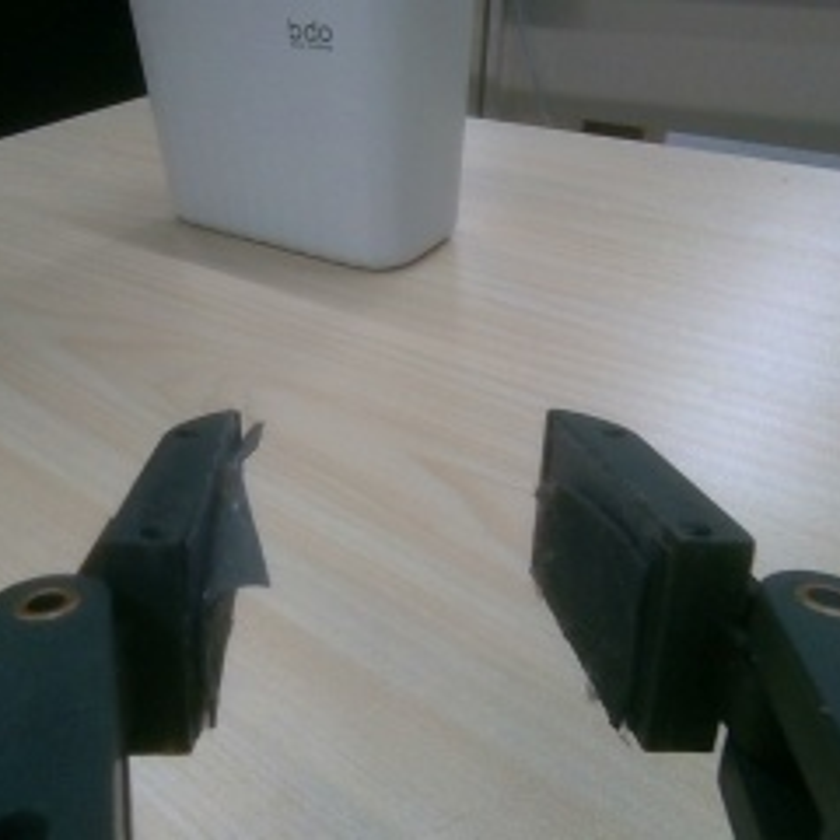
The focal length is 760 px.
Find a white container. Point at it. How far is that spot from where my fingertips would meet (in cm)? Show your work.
Where the fingertips would meet: at (384, 464), depth ≈ 11.2 cm
White container: at (306, 89), depth ≈ 29.6 cm
Ahead = object depth - fingertip depth = 29.6 - 11.2 = 18.4 cm
Right of the fingertips ≈ -1.6 cm
Down from the fingertips ≈ -13.5 cm
Distance = √(ahead² + right² + down²) = √(18.4² + (-1.6)² + (-13.5)²) = 22.9 cm
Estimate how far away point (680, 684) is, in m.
0.073
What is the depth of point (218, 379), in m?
0.269
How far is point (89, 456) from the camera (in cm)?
23.8
